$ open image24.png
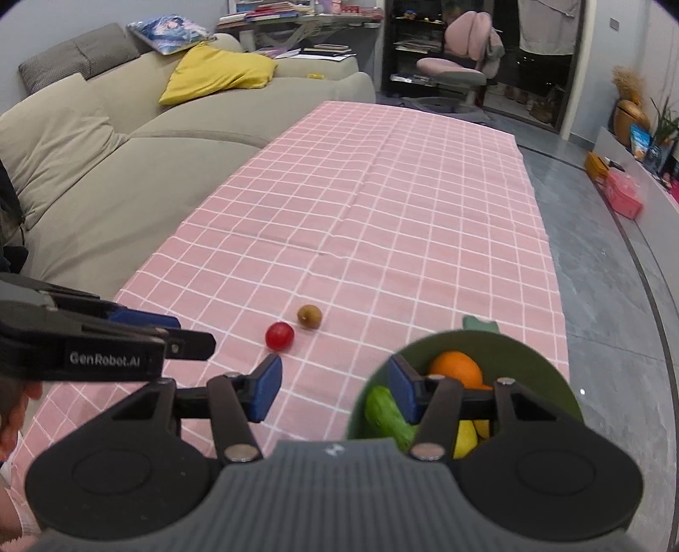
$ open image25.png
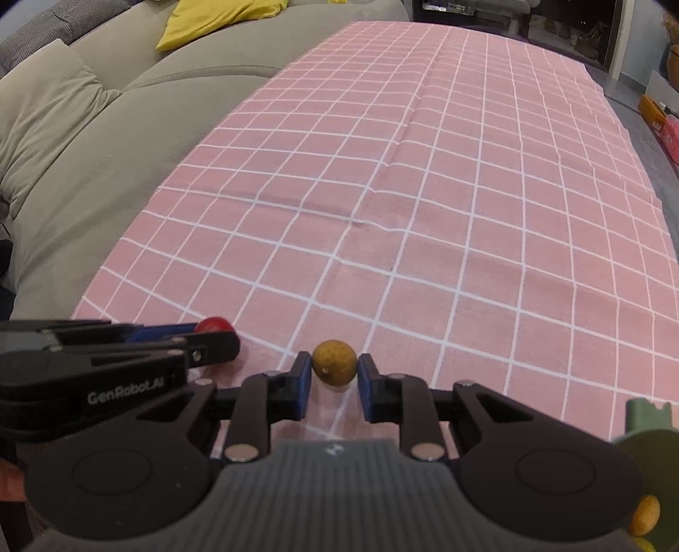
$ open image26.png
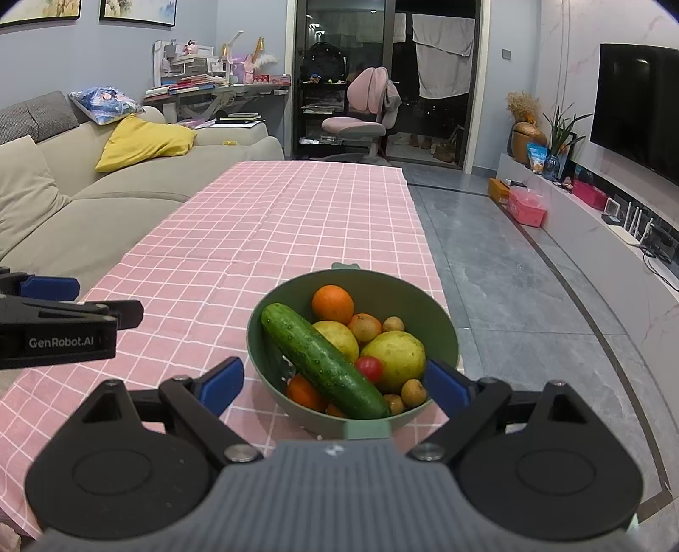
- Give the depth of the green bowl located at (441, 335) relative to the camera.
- ~305 millimeters
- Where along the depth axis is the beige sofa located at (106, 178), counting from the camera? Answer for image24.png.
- ~606 millimeters
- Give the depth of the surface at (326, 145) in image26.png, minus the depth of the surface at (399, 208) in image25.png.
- 2451 millimeters
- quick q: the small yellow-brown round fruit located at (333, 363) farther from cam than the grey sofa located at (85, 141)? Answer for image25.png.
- no
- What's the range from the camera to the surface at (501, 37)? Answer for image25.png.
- ~515 millimeters
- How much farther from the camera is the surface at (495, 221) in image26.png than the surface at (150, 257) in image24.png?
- 1398 millimeters
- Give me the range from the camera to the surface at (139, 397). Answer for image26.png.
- ~77 millimeters
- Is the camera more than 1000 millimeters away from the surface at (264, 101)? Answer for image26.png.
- yes
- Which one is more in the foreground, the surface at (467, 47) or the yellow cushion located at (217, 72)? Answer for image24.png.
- the yellow cushion located at (217, 72)
